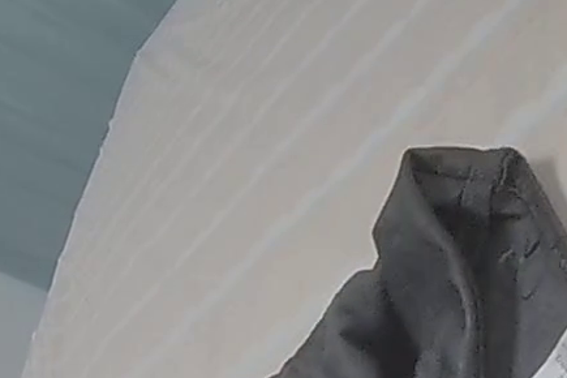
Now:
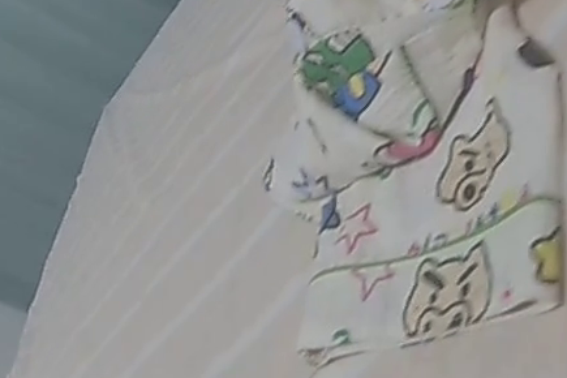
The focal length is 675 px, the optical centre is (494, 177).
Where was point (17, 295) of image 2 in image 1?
[34, 268]
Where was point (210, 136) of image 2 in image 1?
[330, 0]
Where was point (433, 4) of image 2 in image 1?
out of view
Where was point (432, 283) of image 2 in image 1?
out of view
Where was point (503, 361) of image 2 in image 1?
out of view
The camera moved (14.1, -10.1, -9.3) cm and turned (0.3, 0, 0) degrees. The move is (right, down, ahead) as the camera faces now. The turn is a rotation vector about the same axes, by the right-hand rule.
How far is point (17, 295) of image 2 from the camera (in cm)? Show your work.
Match in image 1: (34, 268)
Lens distortion: too large to triangulate
Depth ≈ 222.0 cm
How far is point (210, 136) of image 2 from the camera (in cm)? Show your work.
Match in image 1: (330, 0)
Lens distortion: too large to triangulate
Depth ≈ 62.2 cm
